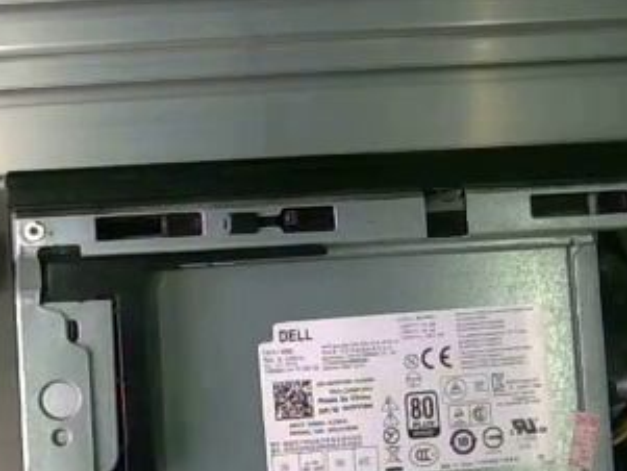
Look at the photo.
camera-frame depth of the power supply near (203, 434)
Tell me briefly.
The power supply near (203, 434) sits about 210 millimeters away.
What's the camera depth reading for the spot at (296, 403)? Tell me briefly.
Approximately 215 millimeters.
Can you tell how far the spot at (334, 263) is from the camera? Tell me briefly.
The camera is 221 millimeters from the spot at (334, 263).
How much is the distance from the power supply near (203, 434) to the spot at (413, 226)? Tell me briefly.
Around 76 millimeters.
